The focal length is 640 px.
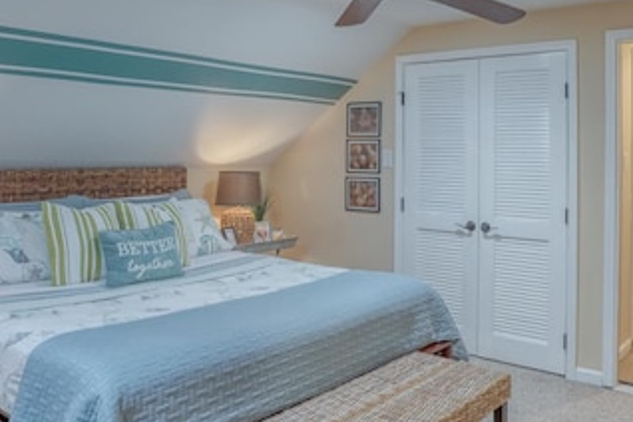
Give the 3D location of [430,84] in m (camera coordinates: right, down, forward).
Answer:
(0.81, -0.90, 4.44)

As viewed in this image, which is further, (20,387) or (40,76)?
(40,76)

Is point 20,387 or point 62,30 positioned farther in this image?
point 62,30

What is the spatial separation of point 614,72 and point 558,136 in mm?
493

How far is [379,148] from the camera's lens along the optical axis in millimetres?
4786

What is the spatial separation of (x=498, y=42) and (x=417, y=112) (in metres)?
0.75

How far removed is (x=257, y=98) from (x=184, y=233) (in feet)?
4.09

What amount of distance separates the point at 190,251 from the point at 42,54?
1.40 metres

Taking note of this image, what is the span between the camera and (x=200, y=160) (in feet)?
15.9

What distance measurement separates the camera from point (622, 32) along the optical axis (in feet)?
12.1

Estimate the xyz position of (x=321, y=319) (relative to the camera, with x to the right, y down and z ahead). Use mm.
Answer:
(20, 435, 2670)

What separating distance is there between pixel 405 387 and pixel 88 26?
2313 millimetres

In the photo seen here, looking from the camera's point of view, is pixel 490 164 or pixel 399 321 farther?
pixel 490 164

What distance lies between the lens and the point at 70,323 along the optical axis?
8.31 feet

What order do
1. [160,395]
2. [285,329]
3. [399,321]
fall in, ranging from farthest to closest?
[399,321] → [285,329] → [160,395]

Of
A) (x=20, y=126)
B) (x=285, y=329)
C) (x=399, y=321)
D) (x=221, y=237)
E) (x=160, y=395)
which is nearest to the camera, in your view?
(x=160, y=395)

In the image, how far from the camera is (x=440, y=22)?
14.2 ft

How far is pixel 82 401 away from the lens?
2.03m

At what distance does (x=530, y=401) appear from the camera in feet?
12.1

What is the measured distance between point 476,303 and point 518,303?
0.29 m

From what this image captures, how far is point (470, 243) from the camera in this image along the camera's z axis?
173 inches

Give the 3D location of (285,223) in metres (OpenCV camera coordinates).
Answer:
(-0.26, 0.09, 5.41)

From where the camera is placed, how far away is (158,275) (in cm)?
332
